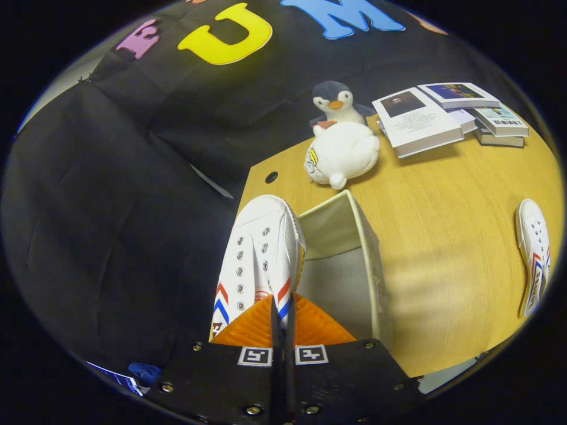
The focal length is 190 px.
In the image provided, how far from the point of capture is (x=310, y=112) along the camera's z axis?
2.151 feet

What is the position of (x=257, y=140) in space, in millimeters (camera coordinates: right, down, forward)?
(-115, -371, 814)

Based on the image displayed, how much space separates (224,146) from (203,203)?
376mm

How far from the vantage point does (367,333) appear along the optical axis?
23.2 cm

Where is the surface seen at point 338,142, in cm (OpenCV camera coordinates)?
(11.8, -17.5, 38.5)

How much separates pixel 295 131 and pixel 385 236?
62.7 centimetres

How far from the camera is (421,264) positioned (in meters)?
0.249

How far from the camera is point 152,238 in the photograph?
0.750 metres

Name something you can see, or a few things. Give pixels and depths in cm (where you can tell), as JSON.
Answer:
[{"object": "books", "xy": [430, 121], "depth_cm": 27.4}, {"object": "storage box", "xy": [365, 259]}, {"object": "matt wood-grain table", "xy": [449, 235], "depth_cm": 23.6}, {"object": "held shoe", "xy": [259, 259]}]

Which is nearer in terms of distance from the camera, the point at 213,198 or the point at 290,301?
the point at 290,301

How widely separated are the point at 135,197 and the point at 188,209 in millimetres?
301

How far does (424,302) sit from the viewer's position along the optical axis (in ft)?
0.682

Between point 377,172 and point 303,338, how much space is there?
434 mm

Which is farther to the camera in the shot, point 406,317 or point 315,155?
point 315,155

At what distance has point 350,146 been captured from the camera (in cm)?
37.5

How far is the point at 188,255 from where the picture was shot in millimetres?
885

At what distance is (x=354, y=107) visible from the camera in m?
0.419

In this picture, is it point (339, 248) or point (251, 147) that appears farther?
point (251, 147)
